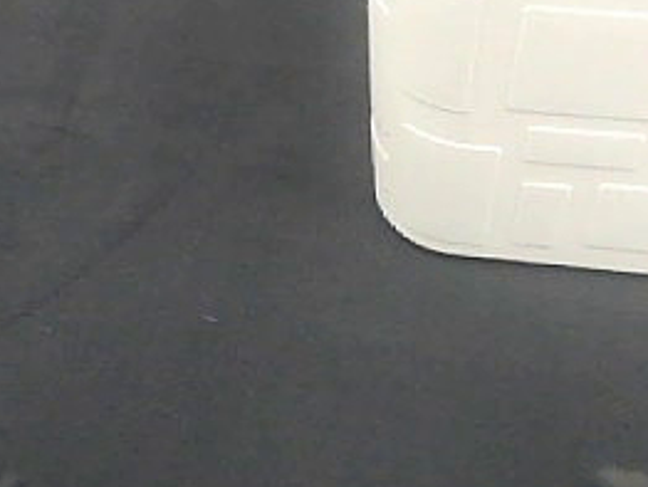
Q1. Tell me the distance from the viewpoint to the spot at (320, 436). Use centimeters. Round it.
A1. about 41cm

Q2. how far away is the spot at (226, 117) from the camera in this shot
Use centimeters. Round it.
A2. about 50cm

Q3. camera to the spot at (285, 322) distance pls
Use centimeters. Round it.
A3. about 43cm

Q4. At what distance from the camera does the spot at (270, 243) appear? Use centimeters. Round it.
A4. about 46cm

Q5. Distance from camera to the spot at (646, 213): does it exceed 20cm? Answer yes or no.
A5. yes

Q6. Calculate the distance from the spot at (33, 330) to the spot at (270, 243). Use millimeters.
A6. about 91mm

